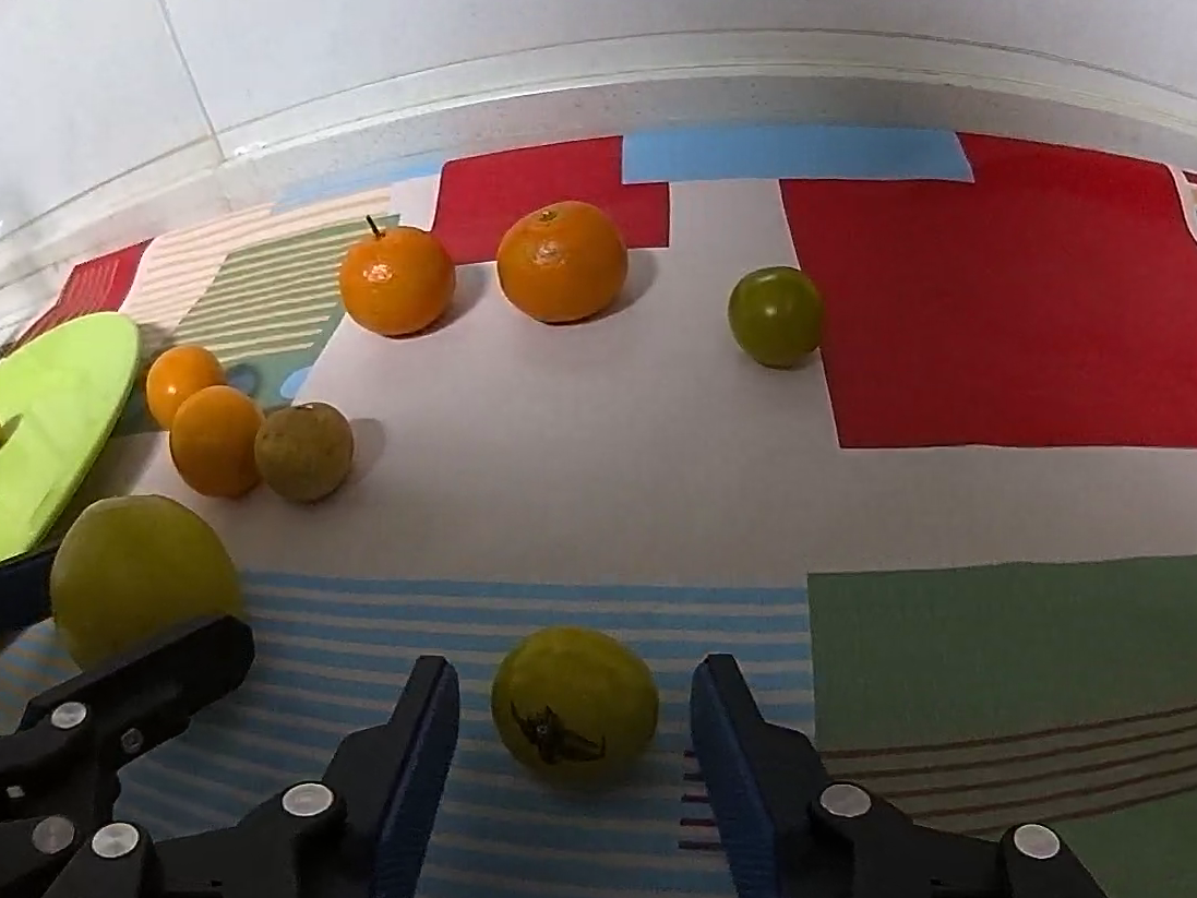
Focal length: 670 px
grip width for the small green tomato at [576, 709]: 3cm
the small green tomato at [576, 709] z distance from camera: 11cm
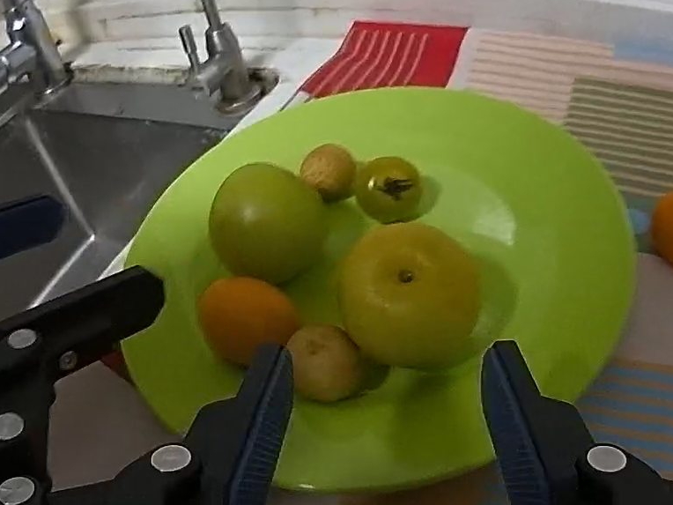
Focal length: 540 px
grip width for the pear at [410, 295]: 5cm
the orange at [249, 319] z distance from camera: 19cm
